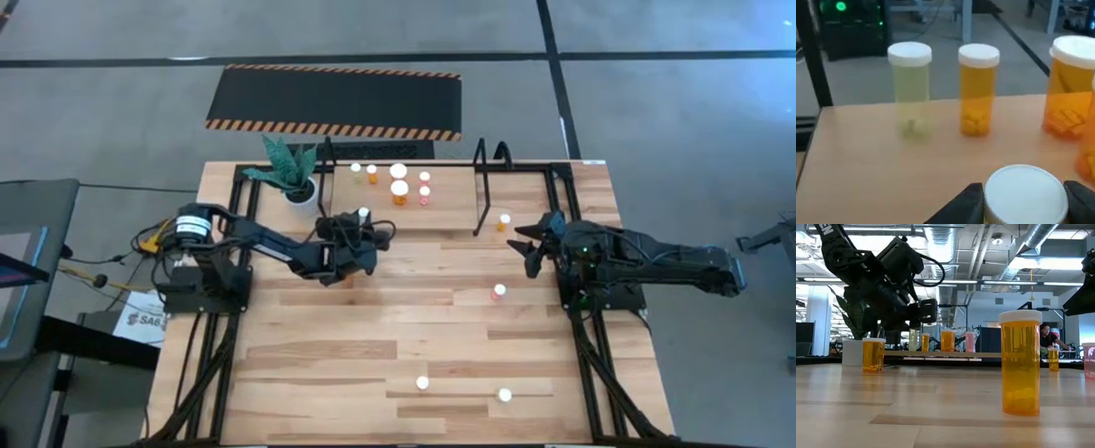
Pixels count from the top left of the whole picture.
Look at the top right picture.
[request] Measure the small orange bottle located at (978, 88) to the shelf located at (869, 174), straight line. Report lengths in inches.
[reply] 3.5 inches
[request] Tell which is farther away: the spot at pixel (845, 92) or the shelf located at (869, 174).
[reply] the spot at pixel (845, 92)
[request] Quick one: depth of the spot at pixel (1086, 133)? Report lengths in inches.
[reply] 7.3 inches
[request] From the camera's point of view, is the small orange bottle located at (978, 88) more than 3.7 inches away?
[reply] yes
